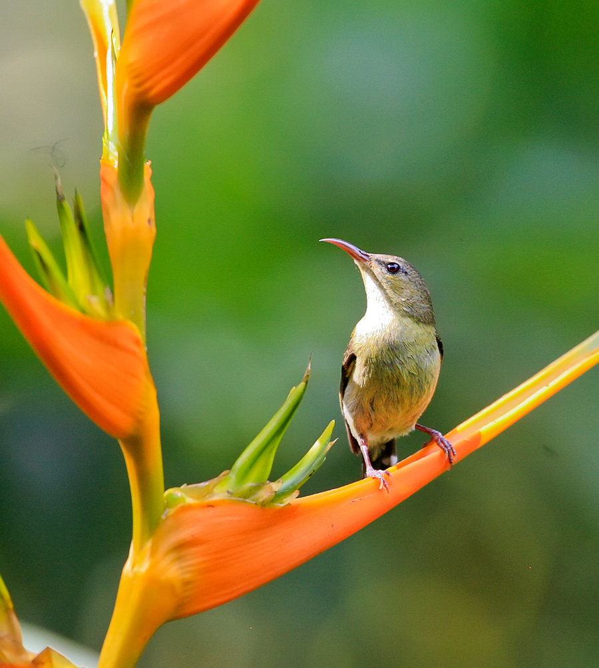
The real width of the female sunbird near (389,360) is roughly 2.9 centimetres.
Relative to the camera, the female sunbird near (389,360) sits at a depth of 31.0 centimetres.
